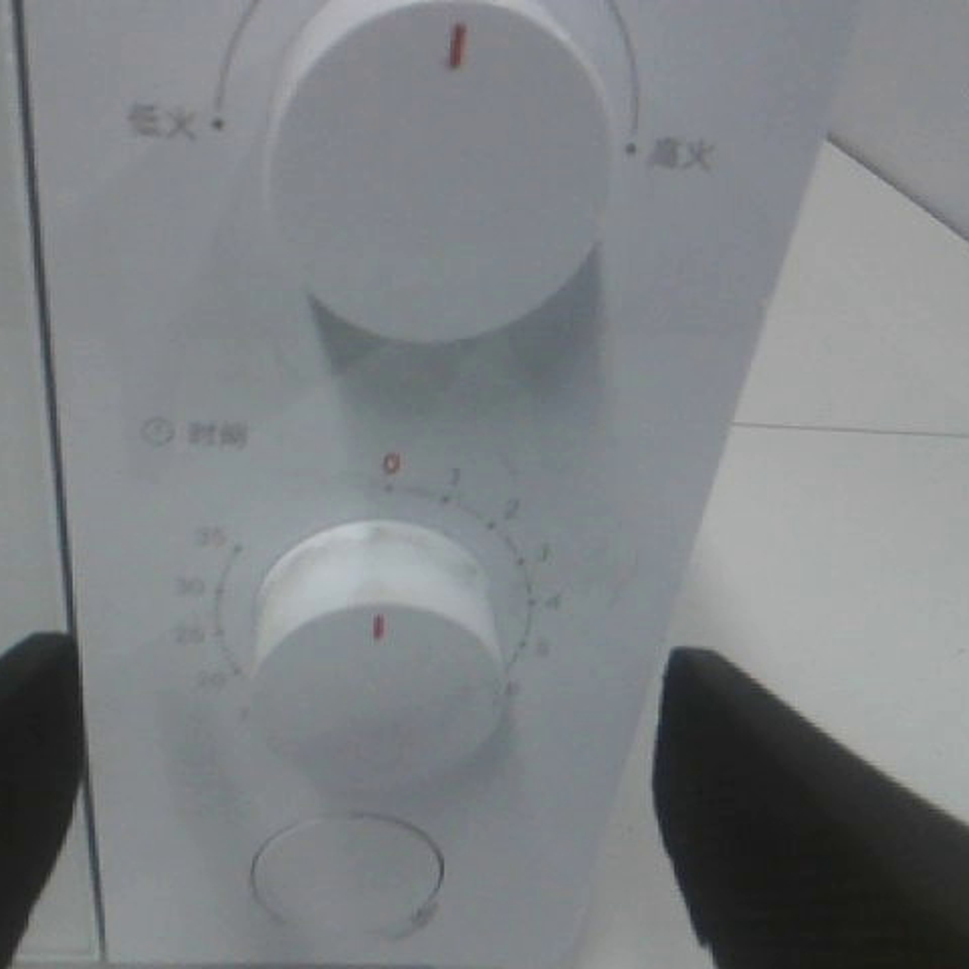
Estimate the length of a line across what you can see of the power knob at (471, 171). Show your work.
Real size ≈ 3.2 cm
Edge pixels: (271, 171), (604, 171)
Apparent size = 604 − 271 = 333 px
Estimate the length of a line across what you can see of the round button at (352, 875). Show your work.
Real size ≈ 3.2 cm
Edge pixels: (251, 873), (440, 878)
Apparent size = √((440 − 251)² + (878 − 873)²) = 189 px
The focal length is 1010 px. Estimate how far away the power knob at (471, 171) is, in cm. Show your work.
Distance from the camera = focal length × real size / apparent size = 1010 × 3.2 / 333 = 9.7 cm
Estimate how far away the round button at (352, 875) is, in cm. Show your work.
Distance from the camera = focal length × real size / apparent size = 1010 × 3.2 / 189 = 17.1 cm
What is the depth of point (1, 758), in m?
0.09
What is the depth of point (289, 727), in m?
0.14
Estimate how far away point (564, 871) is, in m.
0.17
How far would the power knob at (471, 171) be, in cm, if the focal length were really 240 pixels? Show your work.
Distance from the camera = focal length × real size / apparent size = 240 × 3.2 / 333 = 2.3 cm
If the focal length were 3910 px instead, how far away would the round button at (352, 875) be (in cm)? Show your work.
Distance from the camera = focal length × real size / apparent size = 3910 × 3.2 / 189 = 66.2 cm
